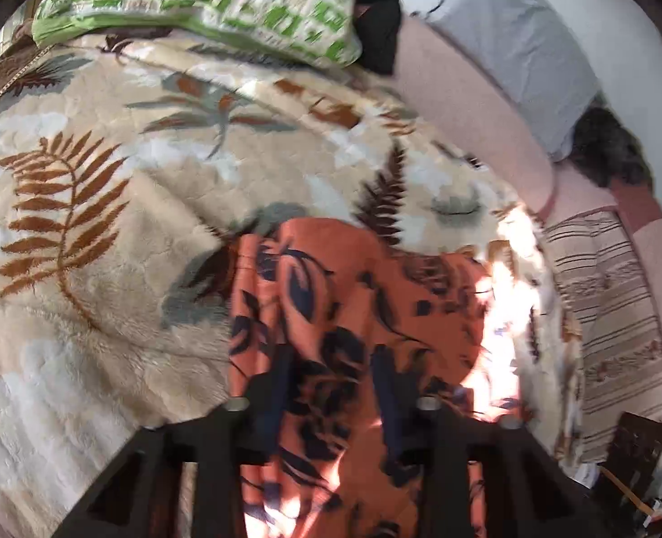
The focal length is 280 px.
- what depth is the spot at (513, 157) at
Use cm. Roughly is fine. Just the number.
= 54
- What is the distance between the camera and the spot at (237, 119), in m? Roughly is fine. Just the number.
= 0.23
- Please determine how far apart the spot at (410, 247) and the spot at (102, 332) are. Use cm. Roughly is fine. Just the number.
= 28
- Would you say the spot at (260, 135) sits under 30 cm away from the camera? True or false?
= True
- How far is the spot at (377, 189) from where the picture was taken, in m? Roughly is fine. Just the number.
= 0.30
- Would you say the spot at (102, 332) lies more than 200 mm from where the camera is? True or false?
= False
